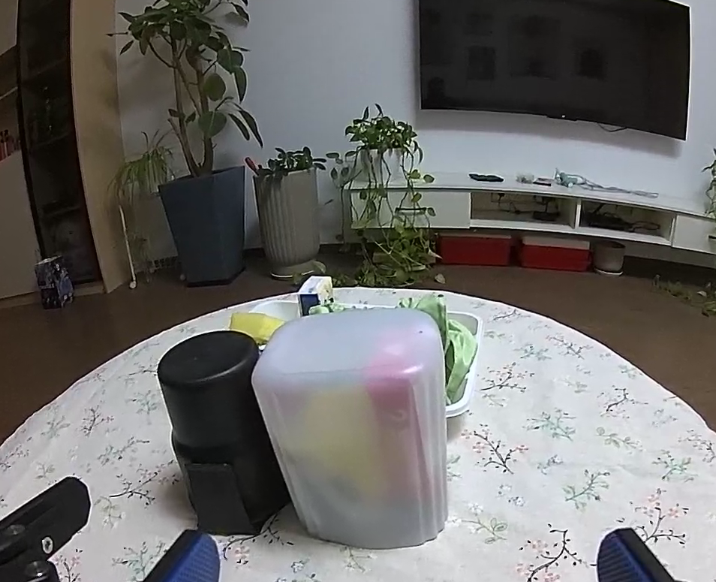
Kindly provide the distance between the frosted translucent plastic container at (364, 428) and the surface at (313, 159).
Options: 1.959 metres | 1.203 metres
1.959 metres

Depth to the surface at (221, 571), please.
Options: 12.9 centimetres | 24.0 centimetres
24.0 centimetres

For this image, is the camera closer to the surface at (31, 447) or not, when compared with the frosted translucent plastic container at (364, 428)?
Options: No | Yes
No

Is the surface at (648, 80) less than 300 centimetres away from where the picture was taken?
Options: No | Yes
Yes

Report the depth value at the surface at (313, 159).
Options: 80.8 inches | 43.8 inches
80.8 inches

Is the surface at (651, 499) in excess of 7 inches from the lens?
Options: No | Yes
Yes

